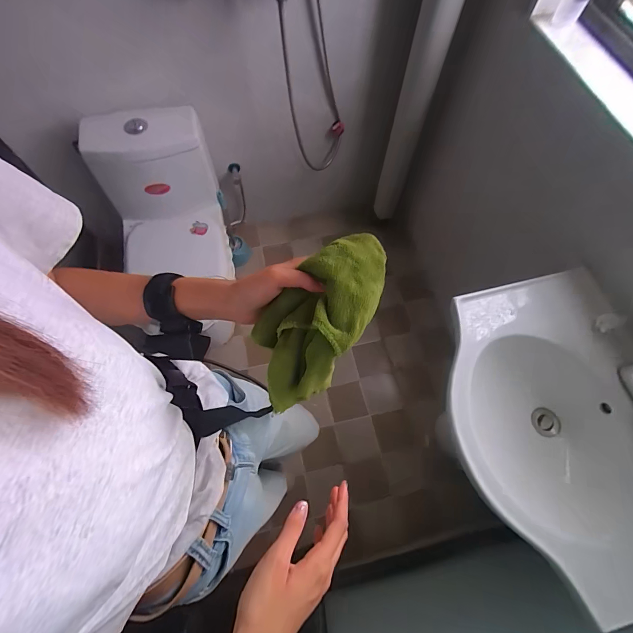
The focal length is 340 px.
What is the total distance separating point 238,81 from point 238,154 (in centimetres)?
28.6

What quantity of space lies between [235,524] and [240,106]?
1.302 meters

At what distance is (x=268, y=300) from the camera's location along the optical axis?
0.329 metres

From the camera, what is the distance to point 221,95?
1177mm

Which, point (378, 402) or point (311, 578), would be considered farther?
point (378, 402)

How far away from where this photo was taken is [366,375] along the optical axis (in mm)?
1495

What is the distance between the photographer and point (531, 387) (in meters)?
0.793

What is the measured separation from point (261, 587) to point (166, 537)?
93 mm

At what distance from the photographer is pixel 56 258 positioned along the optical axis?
12.59 inches

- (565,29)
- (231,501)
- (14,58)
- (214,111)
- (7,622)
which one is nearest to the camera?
(7,622)

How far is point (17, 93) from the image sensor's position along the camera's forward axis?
1002 mm

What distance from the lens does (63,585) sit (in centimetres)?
18.2

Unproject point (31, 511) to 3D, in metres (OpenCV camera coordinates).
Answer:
(-0.145, 0.099, 0.170)

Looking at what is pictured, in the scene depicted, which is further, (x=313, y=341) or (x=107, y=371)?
(x=313, y=341)

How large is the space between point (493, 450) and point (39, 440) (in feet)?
2.991

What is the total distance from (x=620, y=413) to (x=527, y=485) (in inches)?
9.74

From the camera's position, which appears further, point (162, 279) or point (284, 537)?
point (162, 279)

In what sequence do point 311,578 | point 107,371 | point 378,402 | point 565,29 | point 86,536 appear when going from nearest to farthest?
point 86,536 < point 107,371 < point 311,578 < point 565,29 < point 378,402

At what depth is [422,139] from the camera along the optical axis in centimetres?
149.9

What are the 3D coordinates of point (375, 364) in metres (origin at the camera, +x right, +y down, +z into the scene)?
(0.266, 0.217, 1.507)

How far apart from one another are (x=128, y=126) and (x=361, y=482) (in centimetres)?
147.7

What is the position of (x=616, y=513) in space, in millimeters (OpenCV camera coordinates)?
(585, 385, 655)

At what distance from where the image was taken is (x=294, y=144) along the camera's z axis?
1349 millimetres
